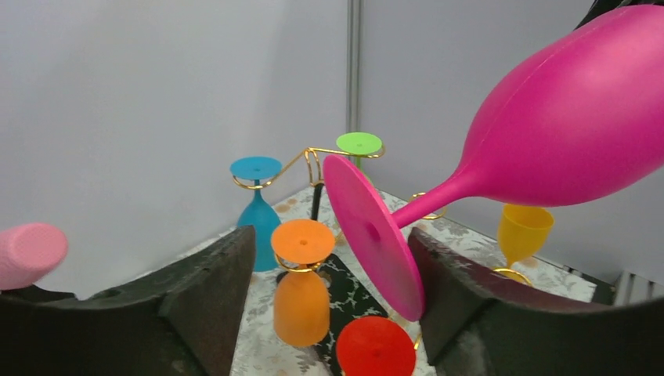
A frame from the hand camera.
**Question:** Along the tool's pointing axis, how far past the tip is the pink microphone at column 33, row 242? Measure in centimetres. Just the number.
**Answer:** 4.3

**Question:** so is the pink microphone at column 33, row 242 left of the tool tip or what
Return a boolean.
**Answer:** True

